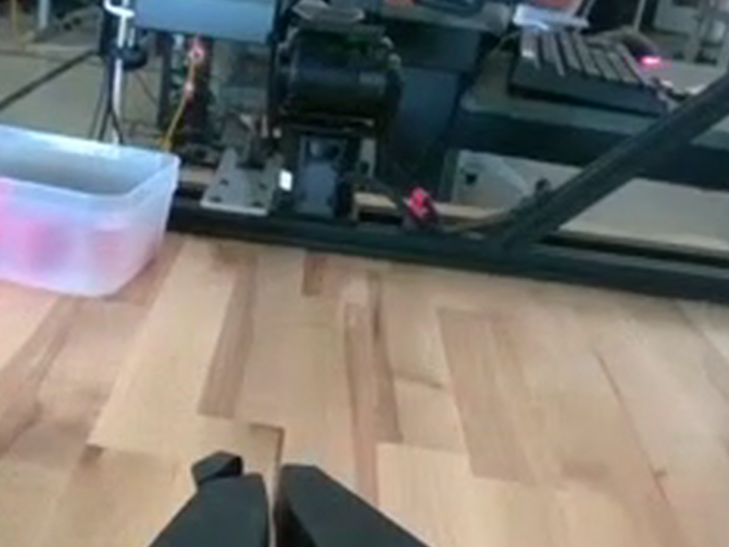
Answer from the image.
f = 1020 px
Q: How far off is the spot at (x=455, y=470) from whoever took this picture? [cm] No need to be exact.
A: 39 centimetres.
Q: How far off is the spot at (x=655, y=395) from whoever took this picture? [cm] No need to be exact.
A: 48 centimetres.
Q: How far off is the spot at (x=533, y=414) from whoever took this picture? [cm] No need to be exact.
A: 44 centimetres.
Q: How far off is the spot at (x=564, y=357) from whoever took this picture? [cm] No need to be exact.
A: 50 centimetres.
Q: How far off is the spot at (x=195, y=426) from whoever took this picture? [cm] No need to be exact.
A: 38 centimetres.
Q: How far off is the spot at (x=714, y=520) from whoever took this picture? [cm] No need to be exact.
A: 40 centimetres.
